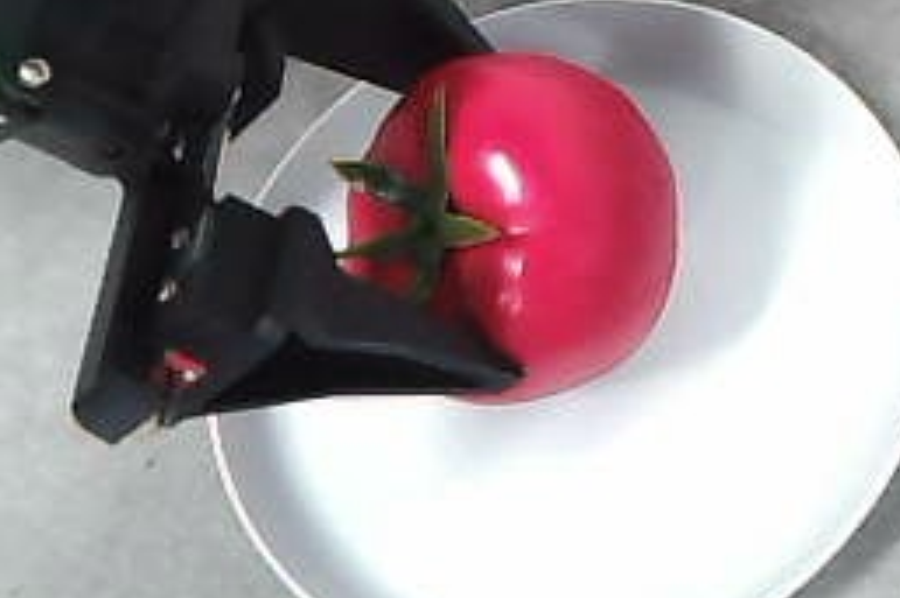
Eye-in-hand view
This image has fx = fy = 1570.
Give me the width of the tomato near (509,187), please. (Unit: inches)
3.0
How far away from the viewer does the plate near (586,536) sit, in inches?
14.9
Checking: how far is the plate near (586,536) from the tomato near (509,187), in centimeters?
9.7
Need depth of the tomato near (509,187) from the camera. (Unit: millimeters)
330
